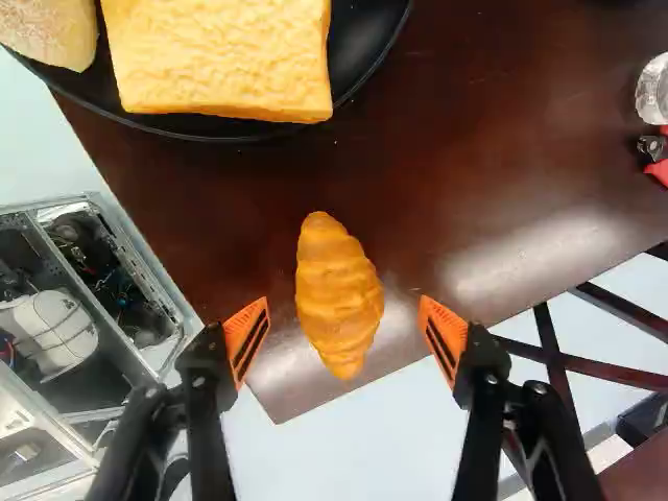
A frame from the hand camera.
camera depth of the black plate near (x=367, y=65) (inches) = 6.0
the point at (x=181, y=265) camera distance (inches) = 7.1
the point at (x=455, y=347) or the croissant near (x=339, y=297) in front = point at (x=455, y=347)
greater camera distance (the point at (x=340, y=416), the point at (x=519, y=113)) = point at (x=340, y=416)
